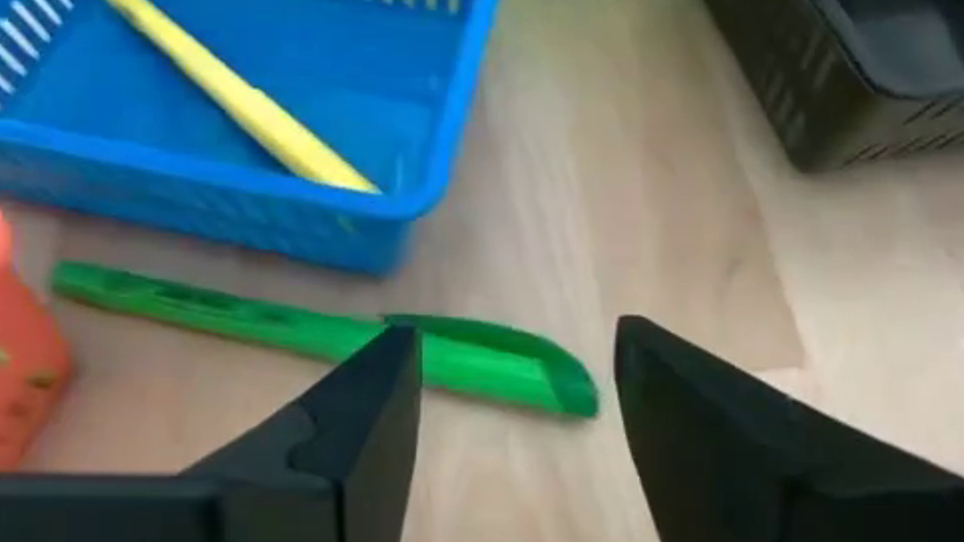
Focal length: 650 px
1. In the gripper's own coordinates, how far up or down is the yellow marker at (236, 86) from its approach axis? Round it.
3 cm up
2. Advance the TCP 20 cm along its approach direction: would it remain short of the yellow marker at (236, 86)? (yes/no)
No
3. For the next grasp on the green marker at (309, 333), shift left or shift right?
Left
4. Along the gripper's pointing direction, how far is the fingertip plane from the green marker at (309, 333)? Round it.
5 cm
5. distance left right from fingers to the yellow marker at (236, 86)? Round it.
7 cm to the left
